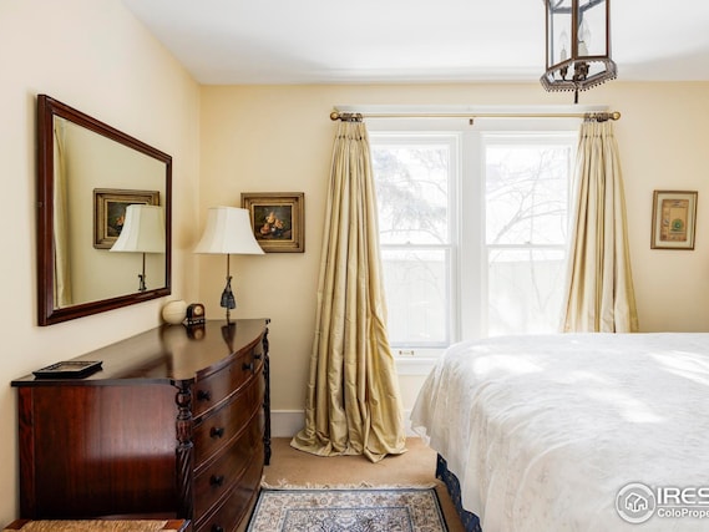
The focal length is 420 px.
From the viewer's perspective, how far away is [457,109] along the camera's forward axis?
304cm

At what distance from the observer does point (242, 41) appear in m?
2.55

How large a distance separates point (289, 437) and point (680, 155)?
3586 mm

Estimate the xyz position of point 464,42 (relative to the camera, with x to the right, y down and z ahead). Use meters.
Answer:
(0.68, -1.37, 2.53)

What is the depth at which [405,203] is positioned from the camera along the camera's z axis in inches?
127

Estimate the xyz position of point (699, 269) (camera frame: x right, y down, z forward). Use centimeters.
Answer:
(258, 3, 301)

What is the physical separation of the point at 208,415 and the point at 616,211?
2.89 meters

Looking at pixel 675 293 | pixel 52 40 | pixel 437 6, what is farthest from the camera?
pixel 675 293

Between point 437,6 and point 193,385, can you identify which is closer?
point 193,385

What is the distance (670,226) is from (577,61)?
2.26 meters

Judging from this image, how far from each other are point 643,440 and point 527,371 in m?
0.64

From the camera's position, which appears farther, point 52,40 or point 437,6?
point 437,6

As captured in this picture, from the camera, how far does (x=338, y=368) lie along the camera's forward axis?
2.89 meters

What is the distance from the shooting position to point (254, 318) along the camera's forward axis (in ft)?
10.3

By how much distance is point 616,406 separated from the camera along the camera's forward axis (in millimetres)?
1331

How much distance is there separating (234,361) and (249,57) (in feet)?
6.49

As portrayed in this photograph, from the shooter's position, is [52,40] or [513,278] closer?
[52,40]

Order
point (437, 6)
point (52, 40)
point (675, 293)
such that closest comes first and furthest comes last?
point (52, 40), point (437, 6), point (675, 293)

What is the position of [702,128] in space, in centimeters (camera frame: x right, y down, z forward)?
(258, -102, 299)

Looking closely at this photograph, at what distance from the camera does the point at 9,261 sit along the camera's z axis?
146 cm

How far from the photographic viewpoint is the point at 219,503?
1751 millimetres

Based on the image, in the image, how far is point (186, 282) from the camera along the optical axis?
9.64 ft

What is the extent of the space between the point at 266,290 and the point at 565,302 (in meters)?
2.19
